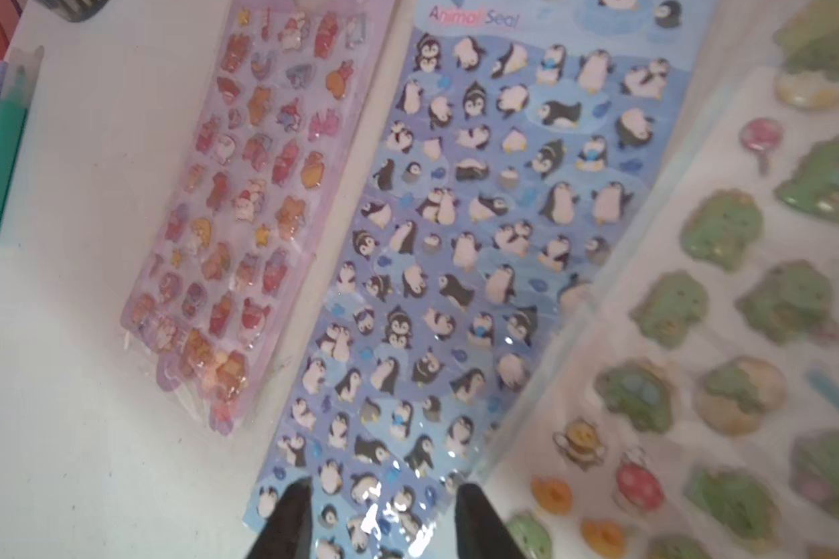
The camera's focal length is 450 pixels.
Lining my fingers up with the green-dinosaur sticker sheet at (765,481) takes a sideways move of 9 cm to the right.
